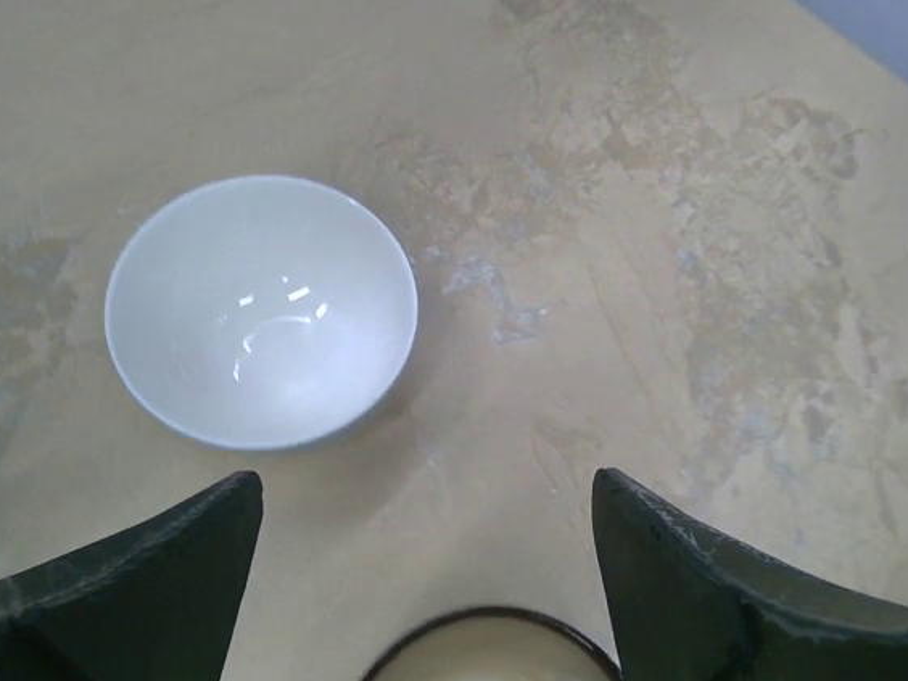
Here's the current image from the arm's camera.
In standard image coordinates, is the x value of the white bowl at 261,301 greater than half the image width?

no

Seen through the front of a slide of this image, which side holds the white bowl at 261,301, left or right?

left

